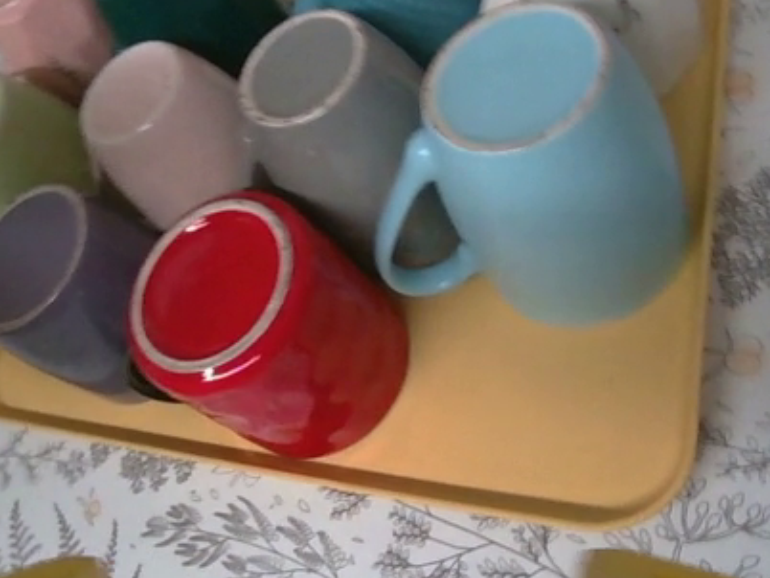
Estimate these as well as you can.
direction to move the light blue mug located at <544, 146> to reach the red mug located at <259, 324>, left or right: left
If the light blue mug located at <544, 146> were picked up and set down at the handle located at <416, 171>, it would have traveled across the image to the left.
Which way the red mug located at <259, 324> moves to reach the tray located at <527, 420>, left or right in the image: right.
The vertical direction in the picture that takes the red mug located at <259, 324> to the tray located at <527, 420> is down.
